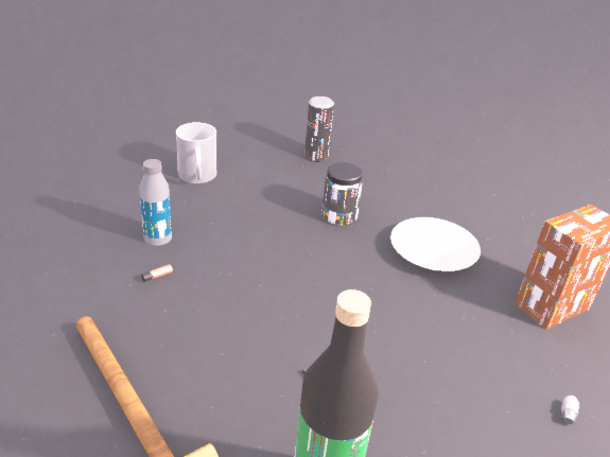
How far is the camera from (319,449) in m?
0.639

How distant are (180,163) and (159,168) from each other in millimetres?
235

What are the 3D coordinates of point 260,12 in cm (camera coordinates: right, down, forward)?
(-15.8, -76.6, 219.7)

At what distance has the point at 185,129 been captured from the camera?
4.146ft

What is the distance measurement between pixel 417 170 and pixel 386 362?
0.568 m

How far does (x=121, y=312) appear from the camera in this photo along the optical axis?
950mm

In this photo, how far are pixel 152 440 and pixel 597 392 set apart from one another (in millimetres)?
609

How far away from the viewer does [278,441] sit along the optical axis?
0.790 meters

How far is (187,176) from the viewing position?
125.6cm

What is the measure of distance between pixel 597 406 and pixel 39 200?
99.6 cm

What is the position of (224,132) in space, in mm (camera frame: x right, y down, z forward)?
(-189, -226, 1451)

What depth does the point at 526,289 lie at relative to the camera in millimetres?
1007

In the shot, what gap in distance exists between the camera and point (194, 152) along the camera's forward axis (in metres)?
1.220

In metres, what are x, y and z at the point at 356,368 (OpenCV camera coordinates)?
(0.048, 0.132, 0.595)

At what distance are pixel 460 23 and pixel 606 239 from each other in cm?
147.8

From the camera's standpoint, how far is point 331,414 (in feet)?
1.980

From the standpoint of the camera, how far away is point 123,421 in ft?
2.600
